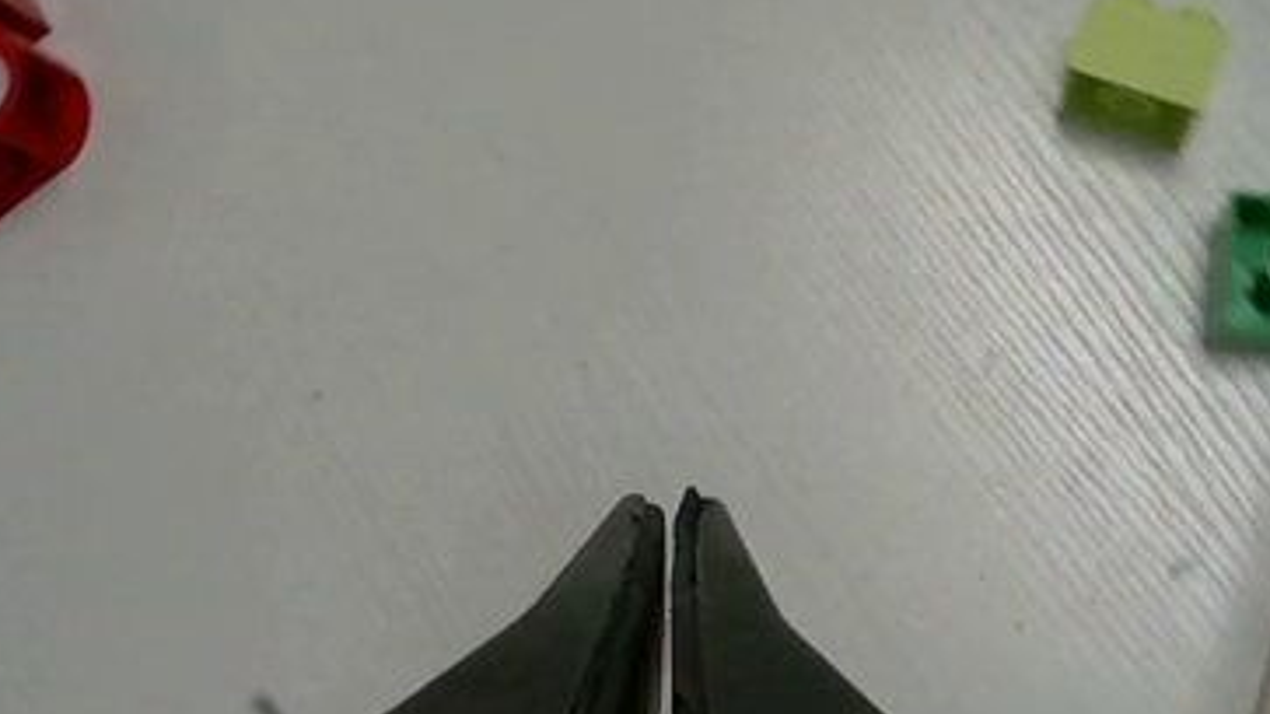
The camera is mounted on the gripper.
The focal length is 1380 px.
Query: Is the width of the green brick at (1142,61) smaller than 20mm? True or false?
Result: False
Query: right or left: to end up in the horizontal centre of the frame, which way does the green brick at (1142,61) move?
Result: Left
